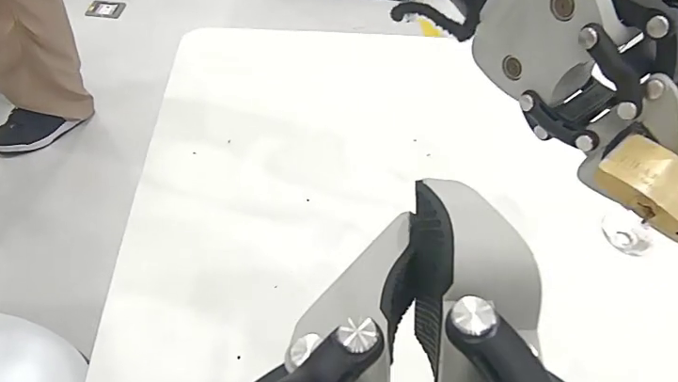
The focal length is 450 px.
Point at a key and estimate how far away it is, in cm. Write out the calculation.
Pixel: (629, 236)
Endpoints: (601, 218), (648, 247)
Size in the image = √((648 − 601)² + (247 − 218)²) = 55 px
Physical size ≈ 4.8 cm
Depth = focal length × physical size / size in the image = 450 × 4.8 / 55 = 39.3 cm
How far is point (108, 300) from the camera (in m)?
0.305
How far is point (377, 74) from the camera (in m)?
0.522
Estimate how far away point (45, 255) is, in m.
1.030
